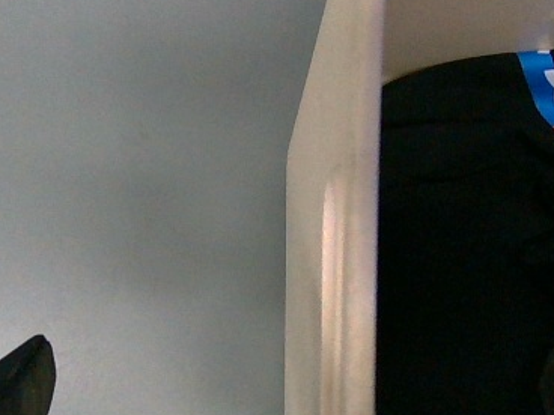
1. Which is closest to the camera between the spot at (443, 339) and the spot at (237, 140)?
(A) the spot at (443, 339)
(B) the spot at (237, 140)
(A)
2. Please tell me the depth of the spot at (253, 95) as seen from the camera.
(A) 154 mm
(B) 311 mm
(B)
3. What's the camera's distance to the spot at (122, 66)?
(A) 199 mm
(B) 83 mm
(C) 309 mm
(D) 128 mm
(C)
